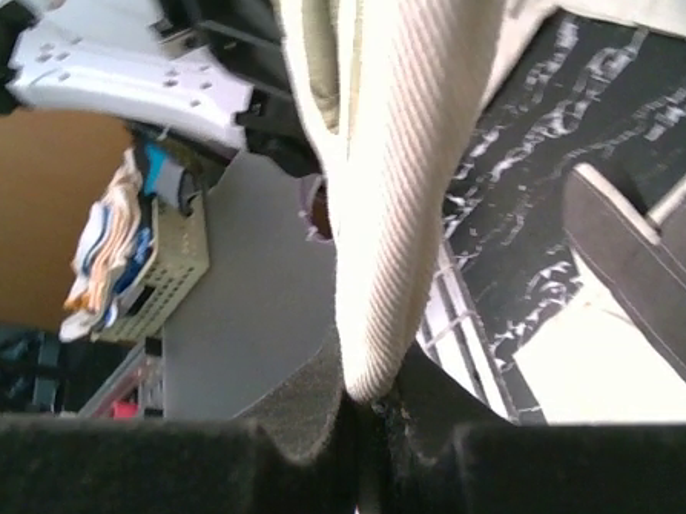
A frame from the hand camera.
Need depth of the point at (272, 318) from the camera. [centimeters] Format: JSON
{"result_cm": 69.0}
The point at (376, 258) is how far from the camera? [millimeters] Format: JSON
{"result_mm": 77}
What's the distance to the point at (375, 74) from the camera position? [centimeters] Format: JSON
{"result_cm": 6.5}
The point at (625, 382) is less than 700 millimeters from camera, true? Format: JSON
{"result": true}
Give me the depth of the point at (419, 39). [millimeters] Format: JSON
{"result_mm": 61}
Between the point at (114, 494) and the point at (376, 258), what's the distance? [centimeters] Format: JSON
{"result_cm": 5.0}
